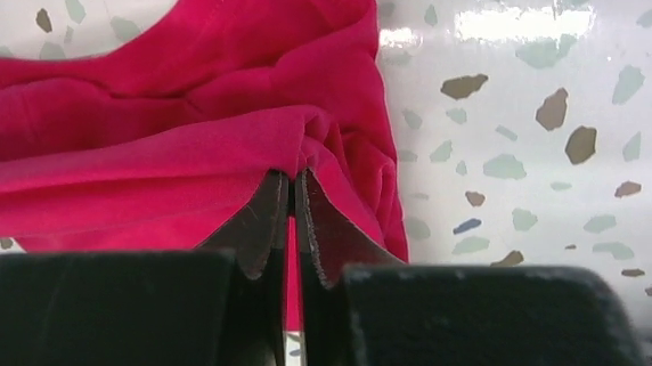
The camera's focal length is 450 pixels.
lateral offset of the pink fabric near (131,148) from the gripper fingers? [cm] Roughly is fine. 6 cm left
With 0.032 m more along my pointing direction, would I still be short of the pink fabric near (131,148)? no
